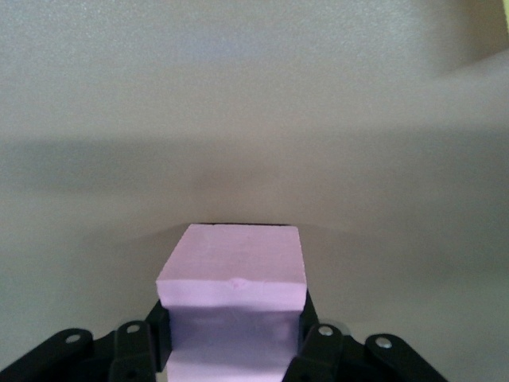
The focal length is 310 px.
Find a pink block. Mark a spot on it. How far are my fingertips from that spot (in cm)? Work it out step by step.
Where the fingertips would meet: at (237, 311), depth ≈ 16.4 cm
Pink block: at (231, 282), depth ≈ 11.8 cm
Ahead = object depth − fingertip depth = 11.8 − 16.4 = -4.6 cm
Right of the fingertips ≈ 0.0 cm
Down from the fingertips ≈ -2.9 cm
Straight-line distance = √(ahead² + right² + down²) = √((-4.6)² + 0.0² + (-2.9)²) = 5.4 cm
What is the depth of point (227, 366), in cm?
12.8
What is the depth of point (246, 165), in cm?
17.0
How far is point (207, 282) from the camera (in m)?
0.118
